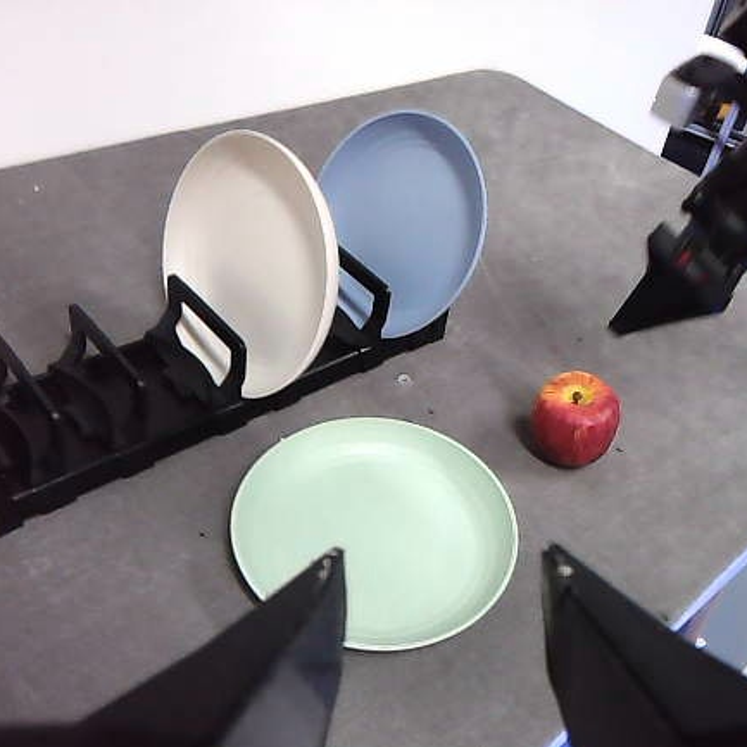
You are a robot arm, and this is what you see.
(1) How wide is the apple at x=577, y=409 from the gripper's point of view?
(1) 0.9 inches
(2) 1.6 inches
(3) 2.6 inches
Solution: 3
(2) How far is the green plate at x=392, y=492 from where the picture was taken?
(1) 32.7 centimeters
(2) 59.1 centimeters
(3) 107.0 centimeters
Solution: 2
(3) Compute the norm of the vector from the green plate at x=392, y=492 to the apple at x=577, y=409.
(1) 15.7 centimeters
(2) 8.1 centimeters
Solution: 1
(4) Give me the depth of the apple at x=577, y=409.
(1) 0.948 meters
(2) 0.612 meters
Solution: 2
